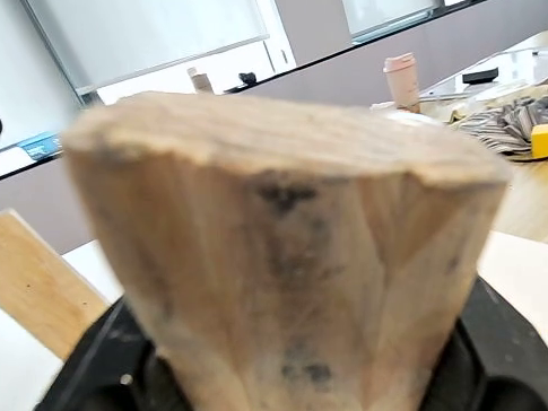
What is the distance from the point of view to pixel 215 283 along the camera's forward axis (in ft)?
0.177

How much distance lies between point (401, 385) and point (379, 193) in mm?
37

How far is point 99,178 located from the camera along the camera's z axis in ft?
0.159

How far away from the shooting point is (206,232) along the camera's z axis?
5.0 centimetres

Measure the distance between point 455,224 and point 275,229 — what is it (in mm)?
26

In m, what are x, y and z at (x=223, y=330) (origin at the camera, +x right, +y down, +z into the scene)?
(-0.008, 0.021, 0.057)

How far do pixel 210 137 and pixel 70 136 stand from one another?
1.8cm

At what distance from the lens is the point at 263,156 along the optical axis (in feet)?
0.150

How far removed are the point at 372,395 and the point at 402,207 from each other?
36 millimetres

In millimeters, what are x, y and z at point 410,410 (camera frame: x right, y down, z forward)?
(26, 39, 62)

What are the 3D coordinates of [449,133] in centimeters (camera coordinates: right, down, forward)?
(2.8, -1.2, 5.3)

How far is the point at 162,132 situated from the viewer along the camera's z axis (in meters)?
0.048

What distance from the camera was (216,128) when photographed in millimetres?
50

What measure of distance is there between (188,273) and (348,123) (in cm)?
3.5

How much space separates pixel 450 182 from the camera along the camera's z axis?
0.147 feet

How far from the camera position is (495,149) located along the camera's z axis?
557mm

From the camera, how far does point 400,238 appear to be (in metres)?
0.048

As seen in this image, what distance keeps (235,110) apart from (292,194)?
1.9 centimetres
